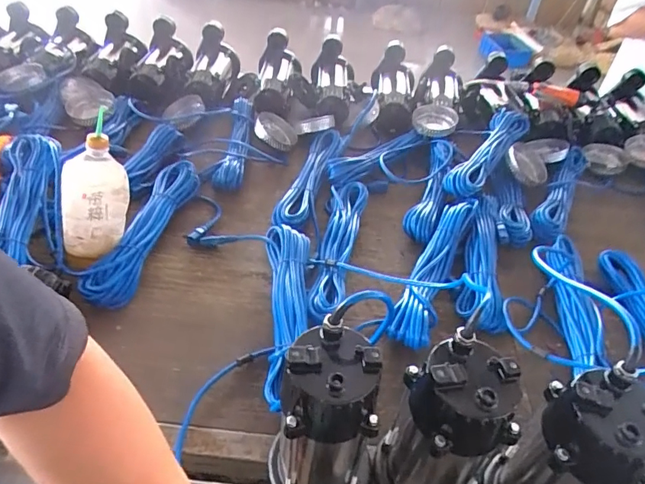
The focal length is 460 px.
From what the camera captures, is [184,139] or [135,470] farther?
[184,139]

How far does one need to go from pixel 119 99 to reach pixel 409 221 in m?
0.726

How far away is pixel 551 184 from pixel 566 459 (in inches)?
28.02

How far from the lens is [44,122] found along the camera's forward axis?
0.997 m

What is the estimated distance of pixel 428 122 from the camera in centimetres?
108.8

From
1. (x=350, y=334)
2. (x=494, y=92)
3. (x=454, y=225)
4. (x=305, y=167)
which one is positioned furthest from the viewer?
(x=494, y=92)

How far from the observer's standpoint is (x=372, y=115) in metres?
1.092

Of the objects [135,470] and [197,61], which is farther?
[197,61]

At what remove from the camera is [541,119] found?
109.8 centimetres

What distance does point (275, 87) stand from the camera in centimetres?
110.6

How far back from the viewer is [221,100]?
119.6cm

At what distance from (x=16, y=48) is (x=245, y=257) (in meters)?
0.884

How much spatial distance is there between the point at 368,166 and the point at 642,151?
0.679 m

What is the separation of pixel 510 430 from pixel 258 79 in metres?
0.939

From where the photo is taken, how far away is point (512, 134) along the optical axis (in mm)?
1043

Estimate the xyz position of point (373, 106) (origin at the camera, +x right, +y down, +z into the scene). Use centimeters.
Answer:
(12.1, -32.1, 108.6)

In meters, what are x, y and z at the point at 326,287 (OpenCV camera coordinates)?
(0.007, 0.073, 0.735)

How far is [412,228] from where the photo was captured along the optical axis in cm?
86.6

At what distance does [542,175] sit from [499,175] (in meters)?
0.115

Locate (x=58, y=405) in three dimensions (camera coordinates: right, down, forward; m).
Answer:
(-0.201, 0.124, 0.349)

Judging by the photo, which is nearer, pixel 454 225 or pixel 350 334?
pixel 350 334

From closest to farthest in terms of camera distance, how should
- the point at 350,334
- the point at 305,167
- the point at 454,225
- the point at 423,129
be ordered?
the point at 350,334 → the point at 454,225 → the point at 305,167 → the point at 423,129

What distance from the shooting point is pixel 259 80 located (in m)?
1.096
